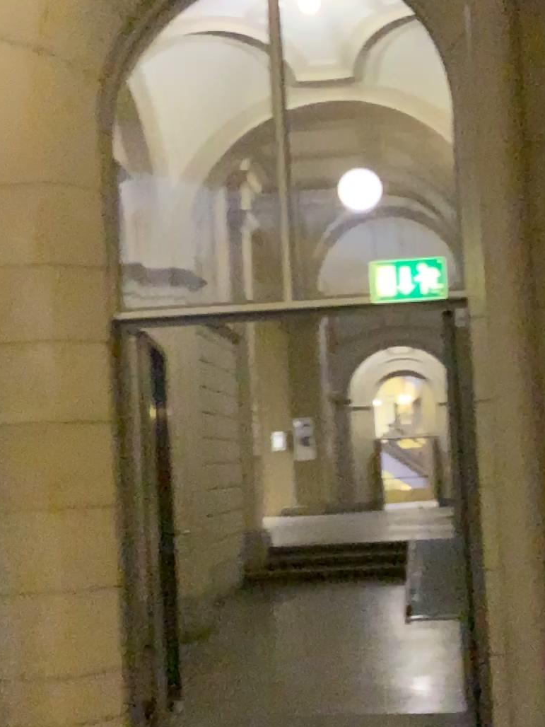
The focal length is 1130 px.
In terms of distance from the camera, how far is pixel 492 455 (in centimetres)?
452

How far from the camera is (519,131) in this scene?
4.72 meters

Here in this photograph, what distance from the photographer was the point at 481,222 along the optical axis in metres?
4.61

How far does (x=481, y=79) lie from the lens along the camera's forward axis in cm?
467

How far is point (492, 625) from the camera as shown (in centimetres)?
454

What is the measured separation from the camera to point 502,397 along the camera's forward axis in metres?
4.52

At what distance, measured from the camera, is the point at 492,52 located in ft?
15.5

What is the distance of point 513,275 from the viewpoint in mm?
4607

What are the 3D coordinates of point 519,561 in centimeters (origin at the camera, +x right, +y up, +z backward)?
(99, -80, -448)

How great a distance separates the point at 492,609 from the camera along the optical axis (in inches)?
178
